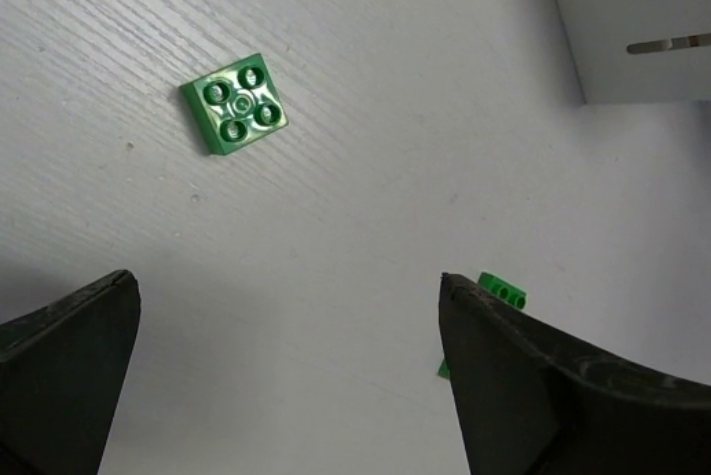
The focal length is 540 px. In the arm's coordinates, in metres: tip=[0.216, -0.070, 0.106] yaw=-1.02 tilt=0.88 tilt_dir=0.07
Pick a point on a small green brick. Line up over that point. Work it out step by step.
Small green brick: pixel (235, 102)
Going straight down, the gripper lands at: (186, 238)
Offset right in the picture ≈ 0.016 m
Offset up in the picture ≈ 0.056 m
Picture right, in the arm's axes = (cos(yaw), sin(yaw)) = (cos(-1.02), sin(-1.02)) = (0.523, -0.852)
Picture up, in the arm's axes = (-sin(yaw), cos(yaw)) = (0.852, 0.523)
Move = offset right × picture right + offset up × picture up = 0.016 × (0.523, -0.852) + 0.056 × (0.852, 0.523) = (0.056, 0.016) m
New position = tip + move = (0.216, -0.070) + (0.056, 0.016) = (0.272, -0.054) m
Length of the move = √(0.056² + 0.016²) = 0.058 m
Already lined up (within 0.02 m)? 0.058 ≥ 0.02, so no
